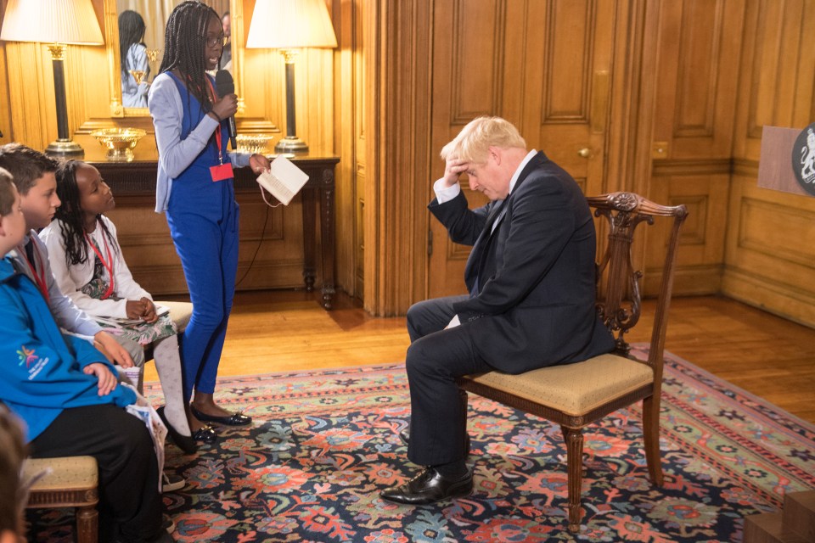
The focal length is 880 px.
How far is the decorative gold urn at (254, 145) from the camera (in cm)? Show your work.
Endpoints: (236, 138), (273, 138)
Actual size ≈ 22.1 cm
Apparent size = 273 - 236 = 37 px
Distance from the camera = focal length · actual size / apparent size = 880 · 22.1 / 37 = 525.6 cm
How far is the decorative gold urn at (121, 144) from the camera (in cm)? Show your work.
Endpoints: (90, 134), (146, 134)
Actual size ≈ 32.0 cm
Apparent size = 146 - 90 = 56 px
Distance from the camera = focal length · actual size / apparent size = 880 · 32.0 / 56 = 502.9 cm
